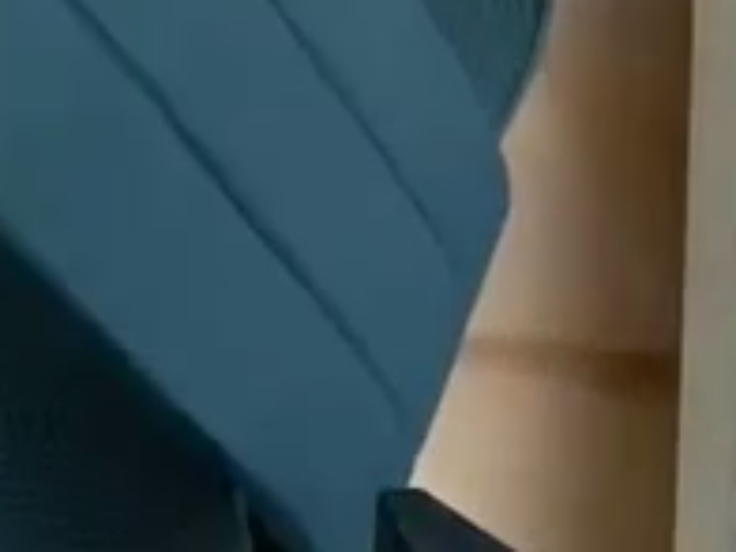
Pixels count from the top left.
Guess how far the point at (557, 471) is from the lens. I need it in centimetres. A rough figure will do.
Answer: 24 centimetres from the camera.
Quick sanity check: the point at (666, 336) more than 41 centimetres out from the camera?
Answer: nope
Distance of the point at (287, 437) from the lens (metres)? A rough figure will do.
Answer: It's about 0.13 metres away.
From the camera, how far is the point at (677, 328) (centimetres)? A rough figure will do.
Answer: Somewhere near 26 centimetres.
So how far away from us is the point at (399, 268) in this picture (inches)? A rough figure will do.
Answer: I'd say 6 inches.
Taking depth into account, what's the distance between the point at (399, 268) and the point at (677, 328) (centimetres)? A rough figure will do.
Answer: roughly 13 centimetres
